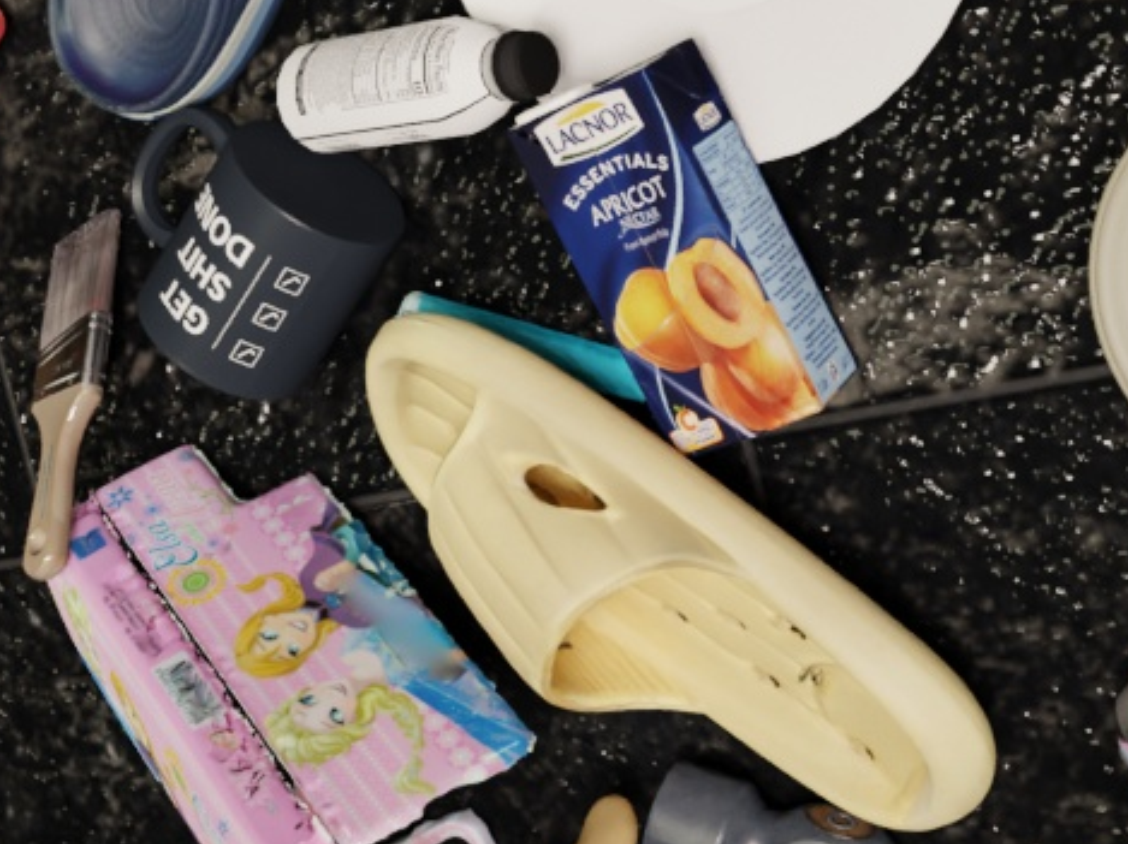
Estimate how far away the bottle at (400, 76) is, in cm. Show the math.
Edges: (278, 106), (559, 58)
Real size ≈ 10.0 cm
Apparent size = √((559 - 278)² + (106 - 58)²) = 285 px
Focal length ≈ 2210 px
Distance = focal length × real size / apparent size = 2210 × 10.0 / 285 = 77.5 cm
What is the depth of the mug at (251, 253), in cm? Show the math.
Edges: (268, 119), (266, 400)
Real size ≈ 10.4 cm
Apparent size = √((268 - 266)² + (400 - 119)²) = 281 px
Distance = focal length × real size / apparent size = 2210 × 10.4 / 281 = 81.8 cm
